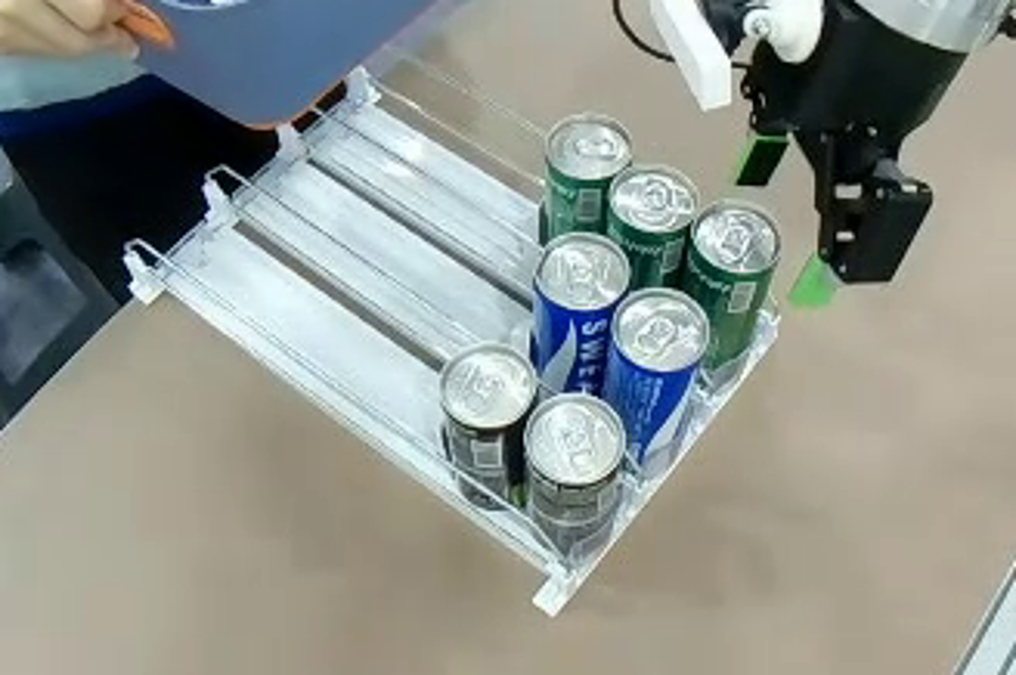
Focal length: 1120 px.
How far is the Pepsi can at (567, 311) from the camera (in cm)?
61.1
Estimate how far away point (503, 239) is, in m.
0.770
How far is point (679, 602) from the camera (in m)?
0.669
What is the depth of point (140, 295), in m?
0.738
